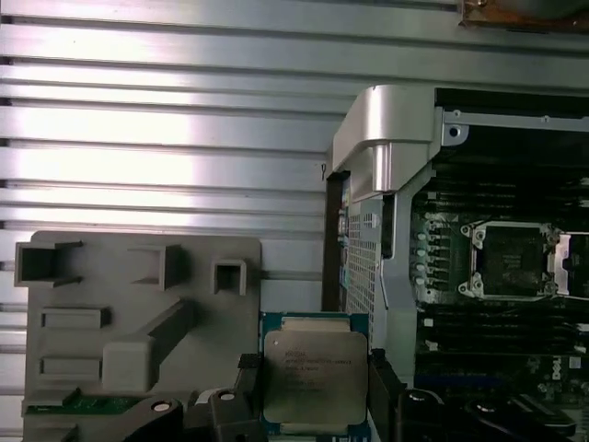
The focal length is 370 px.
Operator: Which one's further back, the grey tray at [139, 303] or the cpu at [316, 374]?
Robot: the grey tray
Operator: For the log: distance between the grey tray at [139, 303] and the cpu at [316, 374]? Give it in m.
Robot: roughly 0.253 meters
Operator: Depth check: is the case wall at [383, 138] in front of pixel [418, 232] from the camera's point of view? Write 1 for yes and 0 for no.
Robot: 1
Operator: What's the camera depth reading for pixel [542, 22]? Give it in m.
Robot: roughly 0.366 meters
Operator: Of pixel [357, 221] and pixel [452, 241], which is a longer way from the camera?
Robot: pixel [452, 241]
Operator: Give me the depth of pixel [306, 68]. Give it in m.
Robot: roughly 0.365 meters
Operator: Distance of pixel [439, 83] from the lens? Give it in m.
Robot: roughly 0.371 meters
